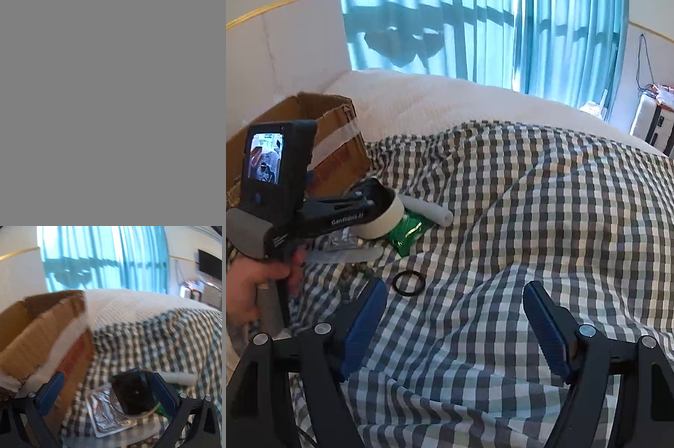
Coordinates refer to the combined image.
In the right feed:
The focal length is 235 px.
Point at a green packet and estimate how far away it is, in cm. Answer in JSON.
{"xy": [407, 232], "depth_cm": 31.3}
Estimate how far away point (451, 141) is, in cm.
33.6
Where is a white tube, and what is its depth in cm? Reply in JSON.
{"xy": [428, 211], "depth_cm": 31.3}
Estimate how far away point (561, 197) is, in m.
0.246
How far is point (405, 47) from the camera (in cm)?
92.2
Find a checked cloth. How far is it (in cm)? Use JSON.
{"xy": [570, 213], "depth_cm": 23.5}
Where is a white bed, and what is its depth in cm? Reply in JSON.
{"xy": [437, 95], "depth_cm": 49.3}
